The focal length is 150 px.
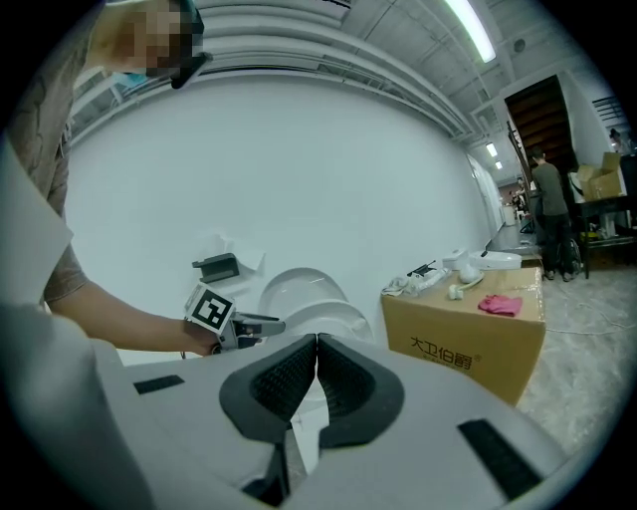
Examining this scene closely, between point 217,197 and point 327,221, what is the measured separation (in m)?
0.582

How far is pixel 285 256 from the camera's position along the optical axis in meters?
0.723

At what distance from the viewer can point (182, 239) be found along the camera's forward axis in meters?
0.566

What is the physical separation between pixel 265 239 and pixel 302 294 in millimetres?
323

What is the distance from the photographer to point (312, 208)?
2.562ft

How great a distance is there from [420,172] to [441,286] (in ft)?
3.645

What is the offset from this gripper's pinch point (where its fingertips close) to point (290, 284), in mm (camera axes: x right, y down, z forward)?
(-102, 51, 464)

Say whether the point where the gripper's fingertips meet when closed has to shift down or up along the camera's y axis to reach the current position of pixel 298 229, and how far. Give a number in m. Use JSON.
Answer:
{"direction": "up", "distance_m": 0.194}

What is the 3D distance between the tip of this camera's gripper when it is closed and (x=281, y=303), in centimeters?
47.6

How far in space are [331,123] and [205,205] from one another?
3.318 ft

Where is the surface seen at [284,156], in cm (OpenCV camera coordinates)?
(-19.3, -56.9, 74.6)

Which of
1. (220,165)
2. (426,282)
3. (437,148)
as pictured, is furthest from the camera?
(437,148)

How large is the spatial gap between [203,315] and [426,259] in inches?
54.66

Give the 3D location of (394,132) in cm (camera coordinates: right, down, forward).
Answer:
(74.2, -121.0, 111.7)

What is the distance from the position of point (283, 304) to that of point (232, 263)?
0.298 metres

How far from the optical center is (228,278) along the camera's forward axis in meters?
0.632

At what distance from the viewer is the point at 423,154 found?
1.247 m

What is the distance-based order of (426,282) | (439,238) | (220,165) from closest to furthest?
(220,165) → (426,282) → (439,238)

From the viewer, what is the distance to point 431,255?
110.6cm

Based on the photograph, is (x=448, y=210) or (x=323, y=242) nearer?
(x=323, y=242)

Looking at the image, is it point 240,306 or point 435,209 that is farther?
point 435,209

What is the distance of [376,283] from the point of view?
891 mm

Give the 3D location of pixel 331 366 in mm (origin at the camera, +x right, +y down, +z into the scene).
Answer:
(9, 72, 87)

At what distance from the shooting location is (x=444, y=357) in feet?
1.620

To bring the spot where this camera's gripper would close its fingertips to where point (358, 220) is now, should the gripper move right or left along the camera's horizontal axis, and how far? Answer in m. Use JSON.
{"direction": "right", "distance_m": 0.251}

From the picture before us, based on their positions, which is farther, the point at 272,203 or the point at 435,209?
the point at 435,209

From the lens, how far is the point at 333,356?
0.086 m
